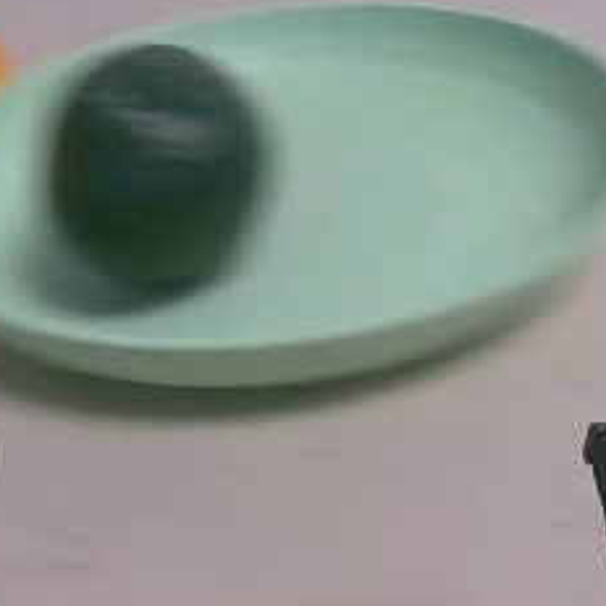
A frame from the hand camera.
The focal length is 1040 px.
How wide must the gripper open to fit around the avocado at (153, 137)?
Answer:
4.6 cm
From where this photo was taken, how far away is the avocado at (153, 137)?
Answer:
21.5 cm
